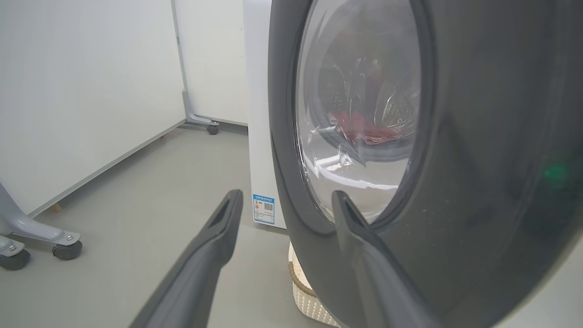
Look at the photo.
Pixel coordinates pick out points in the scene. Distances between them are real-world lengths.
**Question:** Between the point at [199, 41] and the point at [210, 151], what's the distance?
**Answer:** It comes to 52.5cm.

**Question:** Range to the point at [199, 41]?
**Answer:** The camera is 101.9cm from the point at [199, 41].

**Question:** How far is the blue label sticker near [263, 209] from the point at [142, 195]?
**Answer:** That's roughly 48.3cm.

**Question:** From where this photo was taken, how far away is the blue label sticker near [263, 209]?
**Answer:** 64.8cm.

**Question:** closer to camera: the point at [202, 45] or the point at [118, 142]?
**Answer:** The point at [118, 142] is in front.

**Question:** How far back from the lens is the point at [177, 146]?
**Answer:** It's about 111.2cm away.

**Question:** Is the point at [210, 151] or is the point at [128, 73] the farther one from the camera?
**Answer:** The point at [210, 151] is the farther one.

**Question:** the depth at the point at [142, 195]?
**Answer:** It's 79.1cm away.

